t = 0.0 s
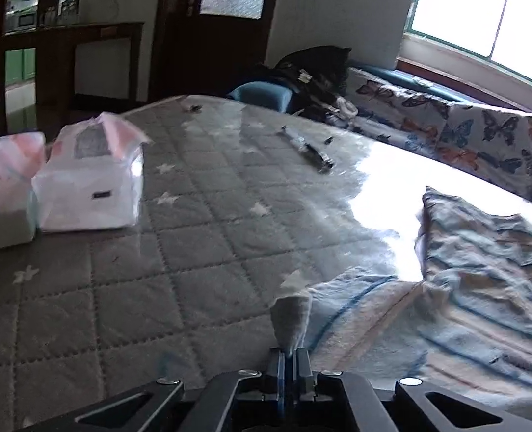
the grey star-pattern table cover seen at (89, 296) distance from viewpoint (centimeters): 22
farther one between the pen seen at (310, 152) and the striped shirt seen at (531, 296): pen
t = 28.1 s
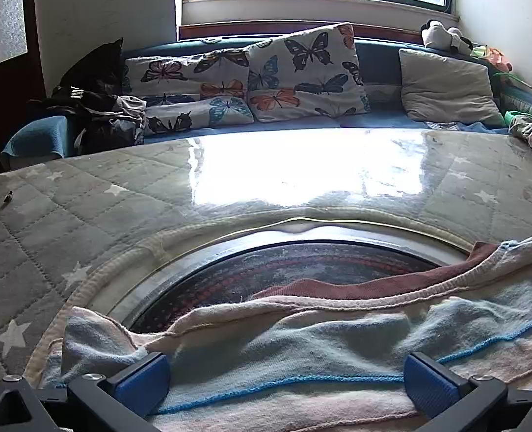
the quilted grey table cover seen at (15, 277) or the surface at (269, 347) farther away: quilted grey table cover seen at (15, 277)
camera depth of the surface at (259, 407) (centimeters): 12
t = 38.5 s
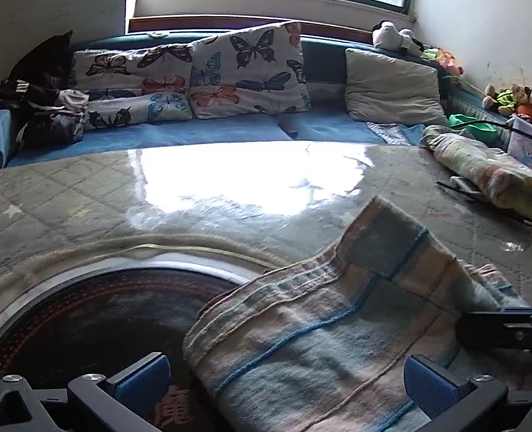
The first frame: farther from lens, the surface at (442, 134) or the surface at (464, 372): surface at (442, 134)
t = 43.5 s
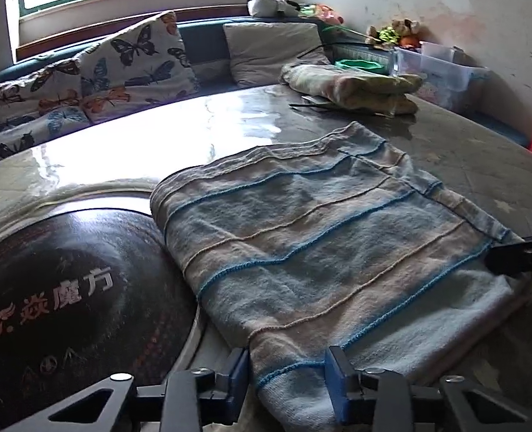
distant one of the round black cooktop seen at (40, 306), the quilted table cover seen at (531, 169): quilted table cover
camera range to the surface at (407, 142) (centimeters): 41
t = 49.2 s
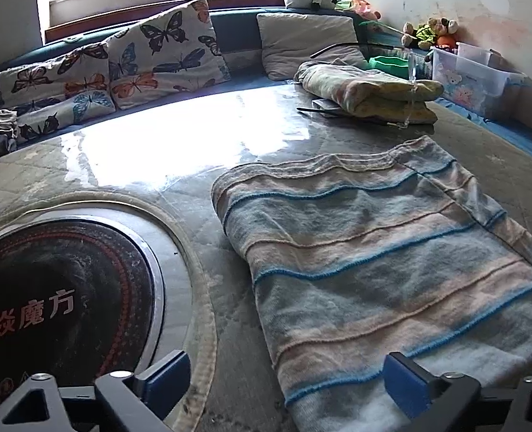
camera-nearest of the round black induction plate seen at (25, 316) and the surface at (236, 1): round black induction plate seen at (25, 316)
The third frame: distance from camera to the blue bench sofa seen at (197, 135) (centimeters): 139
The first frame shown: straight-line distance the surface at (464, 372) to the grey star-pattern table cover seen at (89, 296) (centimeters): 26
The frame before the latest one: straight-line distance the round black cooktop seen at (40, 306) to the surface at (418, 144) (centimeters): 42
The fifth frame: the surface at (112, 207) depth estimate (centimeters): 31
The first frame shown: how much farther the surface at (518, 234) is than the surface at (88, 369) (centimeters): 23
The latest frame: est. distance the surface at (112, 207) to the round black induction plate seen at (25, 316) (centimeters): 13
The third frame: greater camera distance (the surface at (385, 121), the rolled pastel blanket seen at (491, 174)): surface at (385, 121)
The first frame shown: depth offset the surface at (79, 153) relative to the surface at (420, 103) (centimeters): -149
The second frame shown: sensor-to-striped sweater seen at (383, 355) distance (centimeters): 15
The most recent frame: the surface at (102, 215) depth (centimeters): 30
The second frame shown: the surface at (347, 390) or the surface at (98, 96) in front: surface at (347, 390)
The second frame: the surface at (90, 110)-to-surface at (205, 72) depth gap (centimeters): 35
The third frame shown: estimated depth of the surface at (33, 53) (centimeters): 143
